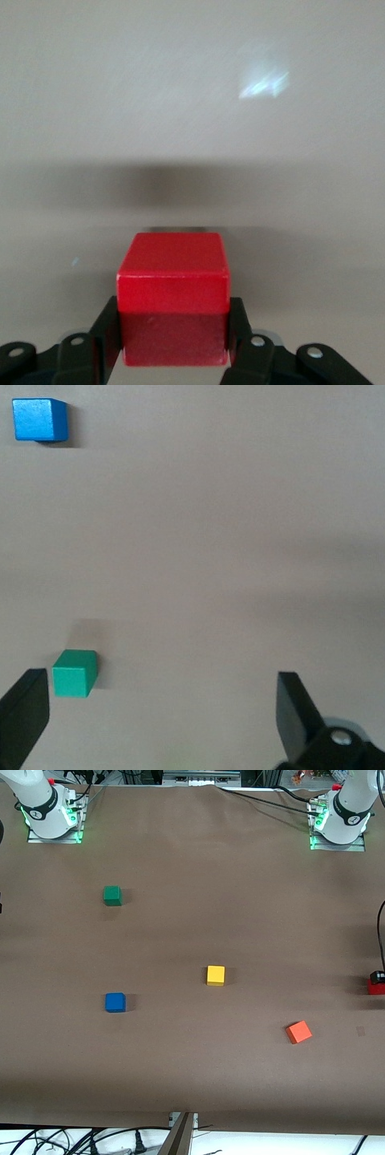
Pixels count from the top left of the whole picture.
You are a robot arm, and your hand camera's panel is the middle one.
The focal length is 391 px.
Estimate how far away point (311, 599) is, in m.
0.559
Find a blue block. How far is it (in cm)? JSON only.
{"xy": [38, 420], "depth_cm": 47.2}
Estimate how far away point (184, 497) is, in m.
0.535
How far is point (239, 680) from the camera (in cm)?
59.4
